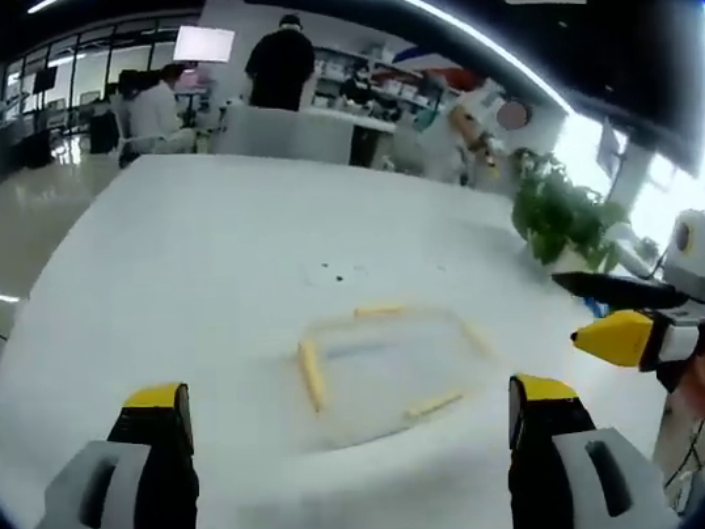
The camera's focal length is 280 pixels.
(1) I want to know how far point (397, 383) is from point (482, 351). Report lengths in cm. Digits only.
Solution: 15
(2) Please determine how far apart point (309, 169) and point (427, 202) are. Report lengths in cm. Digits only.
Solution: 38
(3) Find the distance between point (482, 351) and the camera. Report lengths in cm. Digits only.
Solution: 36
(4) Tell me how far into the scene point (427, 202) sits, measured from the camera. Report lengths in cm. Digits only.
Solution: 84
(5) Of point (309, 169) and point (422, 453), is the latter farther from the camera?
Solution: Nope.
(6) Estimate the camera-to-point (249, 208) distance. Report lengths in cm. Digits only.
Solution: 53
